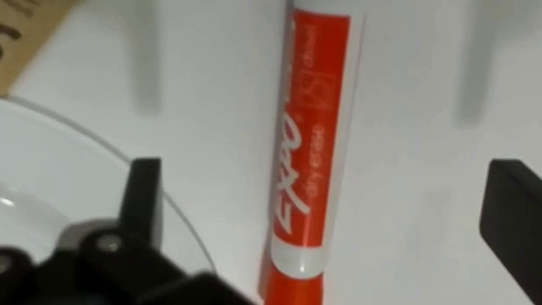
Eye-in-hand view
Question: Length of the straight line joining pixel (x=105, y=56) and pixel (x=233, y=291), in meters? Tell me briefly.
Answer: The Euclidean distance from pixel (x=105, y=56) to pixel (x=233, y=291) measures 0.091 meters.

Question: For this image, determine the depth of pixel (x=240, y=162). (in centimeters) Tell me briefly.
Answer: Pixel (x=240, y=162) has a depth from the camera of 18.3 centimeters.

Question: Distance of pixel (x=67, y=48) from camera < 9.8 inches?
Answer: Yep.

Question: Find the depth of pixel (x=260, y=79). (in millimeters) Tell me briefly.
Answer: Pixel (x=260, y=79) lies at roughly 173 millimeters from the camera.

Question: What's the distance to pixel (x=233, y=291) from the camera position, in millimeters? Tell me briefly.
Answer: The distance from the camera to pixel (x=233, y=291) is 97 millimeters.

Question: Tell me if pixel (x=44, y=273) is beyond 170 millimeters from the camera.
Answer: Nope.

